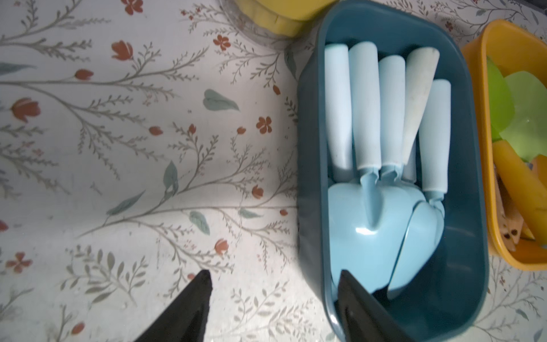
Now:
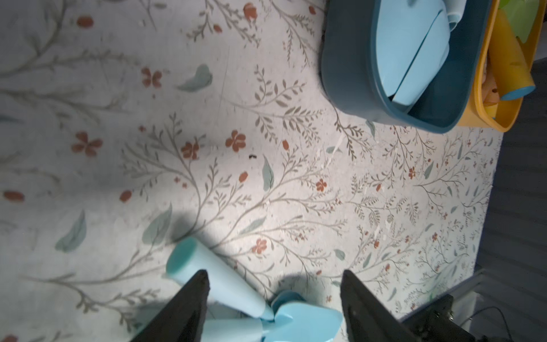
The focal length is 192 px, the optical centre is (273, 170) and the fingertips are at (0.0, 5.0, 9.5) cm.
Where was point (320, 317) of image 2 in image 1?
out of view
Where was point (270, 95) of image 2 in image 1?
[250, 310]
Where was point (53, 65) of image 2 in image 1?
out of view
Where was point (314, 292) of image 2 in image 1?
out of view
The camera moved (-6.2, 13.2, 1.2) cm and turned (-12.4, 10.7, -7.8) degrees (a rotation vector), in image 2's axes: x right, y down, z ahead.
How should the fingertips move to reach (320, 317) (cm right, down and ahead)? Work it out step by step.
In image 1: out of view, so can't triangulate
Depth by eye ≈ 20.1 cm
Right of the camera ≈ 5.0 cm
Down from the camera ≈ 14.4 cm
From the fingertips = (right, down, depth) − fingertips = (5.0, 14.4, 20.1) − (0.0, 5.0, 9.5) = (5.0, 9.4, 10.6) cm
Would the fingertips close on that exact spot? no
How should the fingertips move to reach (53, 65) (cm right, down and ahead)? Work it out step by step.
In image 1: out of view, so can't triangulate
Depth by eye ≈ 10.5 cm
Right of the camera ≈ -12.1 cm
Down from the camera ≈ -5.4 cm
From the fingertips = (right, down, depth) − fingertips = (-12.1, -5.4, 10.5) − (0.0, 5.0, 9.5) = (-12.1, -10.4, 1.0) cm
Would the fingertips close on that exact spot? no
